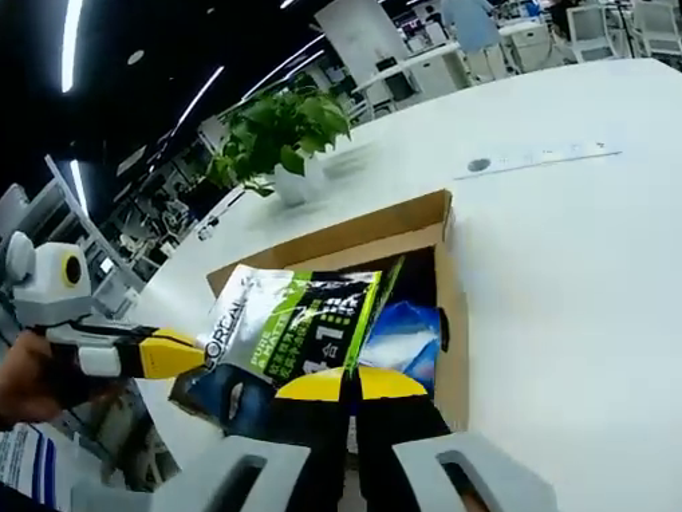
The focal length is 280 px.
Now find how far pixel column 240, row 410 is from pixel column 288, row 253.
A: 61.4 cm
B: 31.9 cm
B
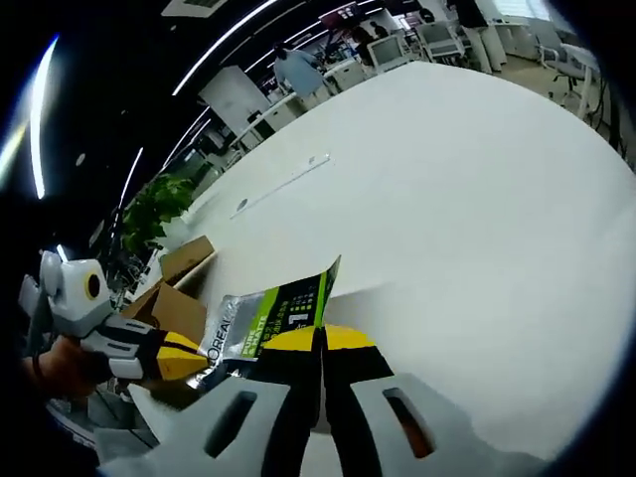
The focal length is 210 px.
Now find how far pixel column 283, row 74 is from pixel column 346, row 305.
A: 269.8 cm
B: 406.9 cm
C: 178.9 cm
A
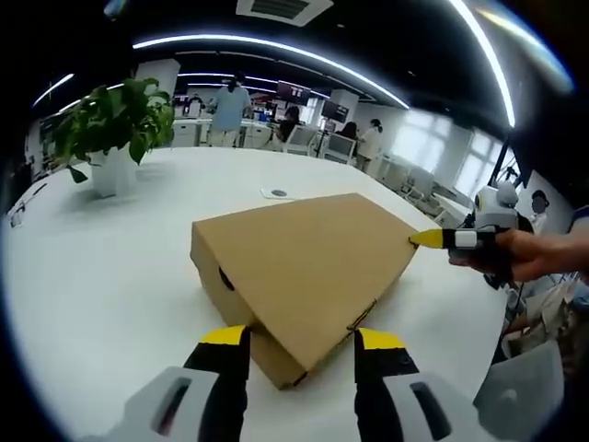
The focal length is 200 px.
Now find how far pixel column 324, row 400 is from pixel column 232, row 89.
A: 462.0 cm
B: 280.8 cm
B
